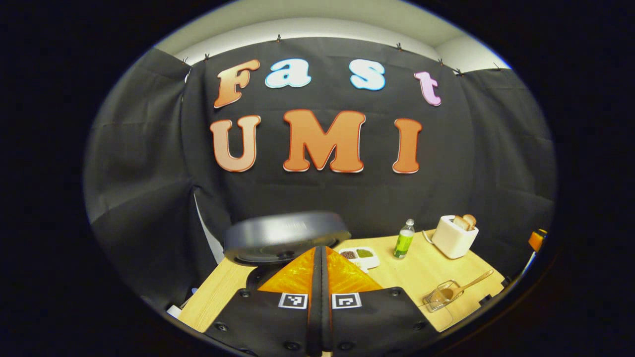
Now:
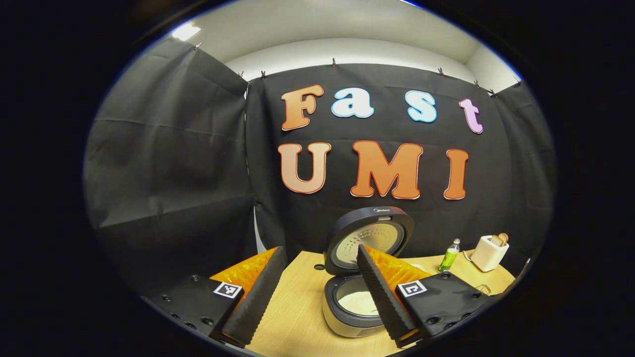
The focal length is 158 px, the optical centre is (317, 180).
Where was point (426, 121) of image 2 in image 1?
[372, 89]
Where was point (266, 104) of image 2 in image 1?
[204, 85]
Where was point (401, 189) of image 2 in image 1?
[340, 161]
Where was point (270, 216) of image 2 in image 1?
[211, 200]
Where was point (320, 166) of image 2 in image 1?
[250, 141]
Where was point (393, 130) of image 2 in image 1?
[332, 98]
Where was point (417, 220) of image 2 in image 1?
[363, 196]
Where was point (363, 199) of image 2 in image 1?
[298, 174]
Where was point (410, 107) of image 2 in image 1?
[353, 75]
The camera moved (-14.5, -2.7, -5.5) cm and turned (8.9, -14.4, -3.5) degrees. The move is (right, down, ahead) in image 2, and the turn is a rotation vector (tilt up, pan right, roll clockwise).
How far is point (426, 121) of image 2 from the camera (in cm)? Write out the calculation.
Same point in image 1: (372, 89)
Lens distortion: too large to triangulate
Estimated depth ~ 68.3 cm
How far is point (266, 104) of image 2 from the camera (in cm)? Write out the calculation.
Same point in image 1: (204, 85)
Lens distortion: too large to triangulate
Estimated depth ~ 94.9 cm
